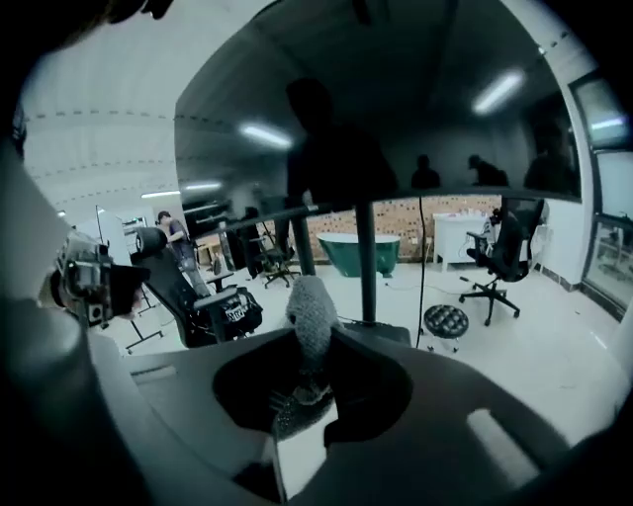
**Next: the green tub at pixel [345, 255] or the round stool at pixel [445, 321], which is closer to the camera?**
round stool

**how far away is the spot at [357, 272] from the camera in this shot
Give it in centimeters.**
223.2

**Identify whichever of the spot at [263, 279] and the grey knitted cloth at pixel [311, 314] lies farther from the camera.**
spot at [263, 279]

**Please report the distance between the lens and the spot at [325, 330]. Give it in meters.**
0.080

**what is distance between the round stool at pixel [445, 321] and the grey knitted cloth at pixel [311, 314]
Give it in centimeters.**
122.0

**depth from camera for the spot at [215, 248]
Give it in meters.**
4.103

